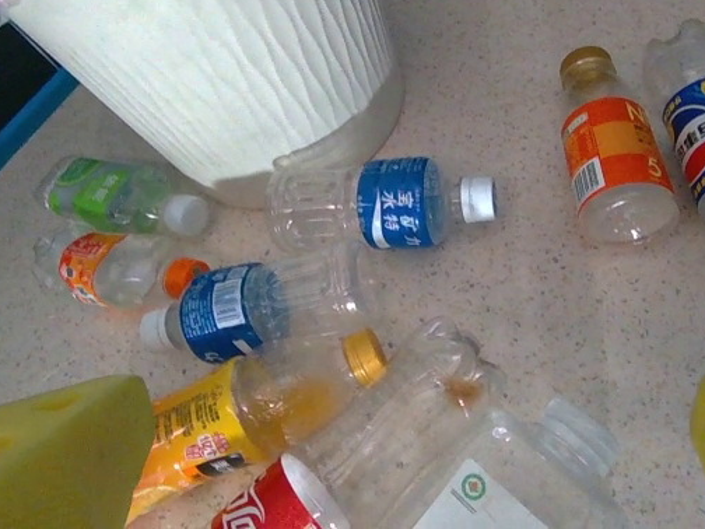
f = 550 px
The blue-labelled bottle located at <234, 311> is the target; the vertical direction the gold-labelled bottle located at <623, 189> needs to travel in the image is down.
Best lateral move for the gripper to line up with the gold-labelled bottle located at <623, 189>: right.
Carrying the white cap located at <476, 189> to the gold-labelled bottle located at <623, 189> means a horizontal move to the right in the frame.
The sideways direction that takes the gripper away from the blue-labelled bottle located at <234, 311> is right.
